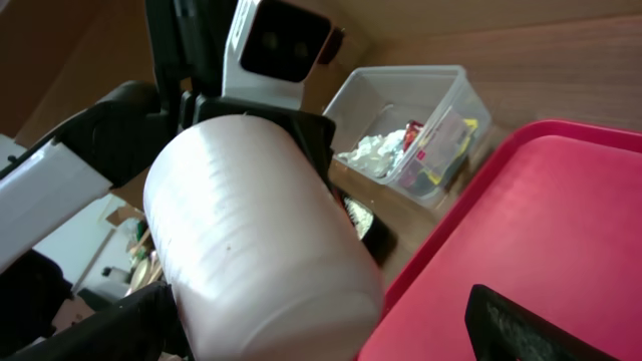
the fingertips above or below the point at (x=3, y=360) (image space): above
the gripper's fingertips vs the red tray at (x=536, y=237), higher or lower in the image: lower
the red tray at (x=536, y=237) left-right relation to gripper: right
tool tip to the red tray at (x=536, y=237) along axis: 8.2 inches
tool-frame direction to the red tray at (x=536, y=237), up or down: down
